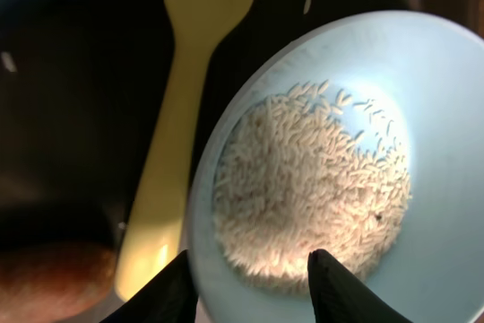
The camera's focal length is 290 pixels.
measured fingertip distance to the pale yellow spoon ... 0.083 m.
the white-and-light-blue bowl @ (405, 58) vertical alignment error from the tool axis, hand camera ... Up by 0.061 m.
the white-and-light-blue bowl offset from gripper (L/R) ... Right by 0.052 m.
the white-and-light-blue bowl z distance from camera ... 0.095 m.
